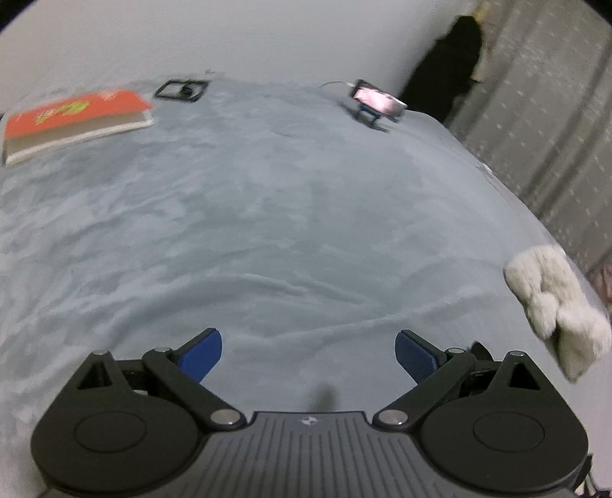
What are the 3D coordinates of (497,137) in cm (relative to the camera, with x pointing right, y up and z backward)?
(146.9, 99.8, -170.5)

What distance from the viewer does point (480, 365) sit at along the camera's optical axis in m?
0.086

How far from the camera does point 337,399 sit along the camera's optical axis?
182mm

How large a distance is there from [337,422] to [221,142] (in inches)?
15.04

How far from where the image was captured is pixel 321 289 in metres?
0.245

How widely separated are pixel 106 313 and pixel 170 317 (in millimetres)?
47

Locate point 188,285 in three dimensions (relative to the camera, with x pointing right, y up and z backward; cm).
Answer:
(-8.9, -1.4, -19.8)

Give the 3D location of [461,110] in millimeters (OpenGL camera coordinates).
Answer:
(1249, 1271, -1843)

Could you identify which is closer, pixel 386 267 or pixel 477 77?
pixel 386 267

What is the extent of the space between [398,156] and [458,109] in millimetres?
1929

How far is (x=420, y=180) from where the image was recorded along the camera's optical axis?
1.781 feet

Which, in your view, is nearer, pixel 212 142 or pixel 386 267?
pixel 386 267

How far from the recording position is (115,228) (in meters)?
0.204

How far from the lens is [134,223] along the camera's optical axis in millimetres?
216

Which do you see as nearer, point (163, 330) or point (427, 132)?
point (163, 330)

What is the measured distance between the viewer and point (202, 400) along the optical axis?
0.218ft

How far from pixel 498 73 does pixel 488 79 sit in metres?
0.115

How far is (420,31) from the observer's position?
1437mm

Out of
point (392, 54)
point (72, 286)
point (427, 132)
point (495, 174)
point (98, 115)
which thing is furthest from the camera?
point (495, 174)

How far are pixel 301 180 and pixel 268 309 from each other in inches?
8.02

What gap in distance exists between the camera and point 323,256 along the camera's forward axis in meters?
0.273

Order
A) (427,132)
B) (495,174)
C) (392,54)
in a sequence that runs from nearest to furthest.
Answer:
(427,132) < (392,54) < (495,174)

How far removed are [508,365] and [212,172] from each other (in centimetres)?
31.9
